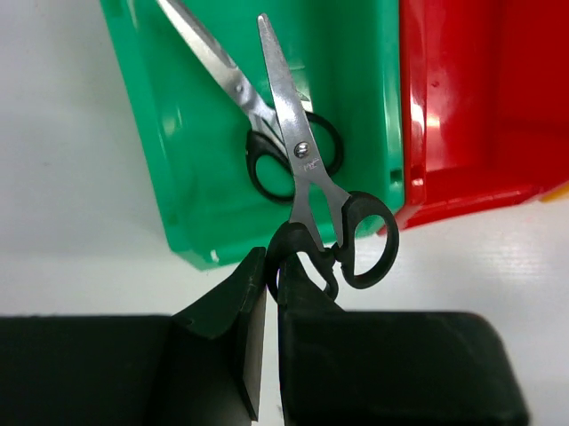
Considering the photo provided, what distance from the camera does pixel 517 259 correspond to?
301 millimetres

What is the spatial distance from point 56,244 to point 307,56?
8.18 inches

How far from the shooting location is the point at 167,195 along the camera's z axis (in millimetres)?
158

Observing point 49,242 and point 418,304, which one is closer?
point 49,242

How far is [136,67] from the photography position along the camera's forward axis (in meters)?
0.137

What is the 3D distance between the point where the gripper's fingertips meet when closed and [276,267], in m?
0.017

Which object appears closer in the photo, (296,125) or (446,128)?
(296,125)

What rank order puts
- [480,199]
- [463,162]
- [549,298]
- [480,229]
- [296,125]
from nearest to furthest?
[296,125], [480,199], [463,162], [480,229], [549,298]

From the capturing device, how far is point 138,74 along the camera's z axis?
0.138m

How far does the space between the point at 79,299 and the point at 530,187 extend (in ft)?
1.063

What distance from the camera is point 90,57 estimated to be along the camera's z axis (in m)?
0.199

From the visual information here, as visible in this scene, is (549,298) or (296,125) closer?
(296,125)

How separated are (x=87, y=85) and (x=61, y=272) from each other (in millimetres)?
129

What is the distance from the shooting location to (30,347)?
3.3 cm

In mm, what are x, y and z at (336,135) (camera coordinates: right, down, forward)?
(32, -53, 223)

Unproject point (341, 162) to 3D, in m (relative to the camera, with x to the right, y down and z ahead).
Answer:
(0.037, -0.037, 0.232)

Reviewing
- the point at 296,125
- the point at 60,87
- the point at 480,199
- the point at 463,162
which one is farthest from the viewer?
the point at 463,162

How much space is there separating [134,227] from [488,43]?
10.55 inches

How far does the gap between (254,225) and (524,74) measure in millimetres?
198

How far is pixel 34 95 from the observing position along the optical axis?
0.201 meters

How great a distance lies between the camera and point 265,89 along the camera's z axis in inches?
8.48

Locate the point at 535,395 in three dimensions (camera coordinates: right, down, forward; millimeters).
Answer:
(268, 192, 370)

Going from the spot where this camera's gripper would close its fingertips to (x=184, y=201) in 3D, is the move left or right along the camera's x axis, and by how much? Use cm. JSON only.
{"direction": "left", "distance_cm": 4.5}

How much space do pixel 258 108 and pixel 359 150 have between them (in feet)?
0.206

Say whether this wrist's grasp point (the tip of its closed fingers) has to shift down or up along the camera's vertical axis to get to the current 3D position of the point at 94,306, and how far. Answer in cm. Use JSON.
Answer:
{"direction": "down", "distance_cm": 5.0}

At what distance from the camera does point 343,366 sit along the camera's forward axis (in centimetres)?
3.2

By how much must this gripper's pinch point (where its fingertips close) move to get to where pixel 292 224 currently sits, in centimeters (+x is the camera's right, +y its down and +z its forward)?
(0.8, -1.4, -1.5)
